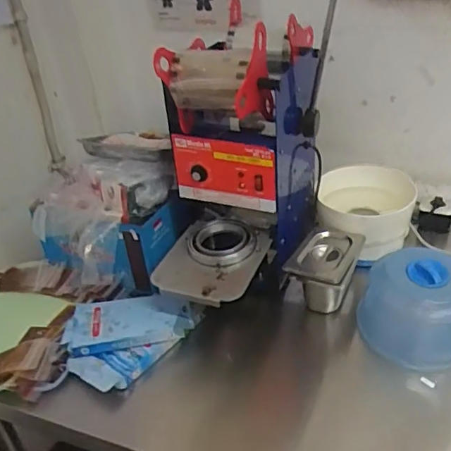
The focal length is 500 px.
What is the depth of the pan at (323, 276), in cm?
99.8
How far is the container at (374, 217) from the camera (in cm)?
112.4
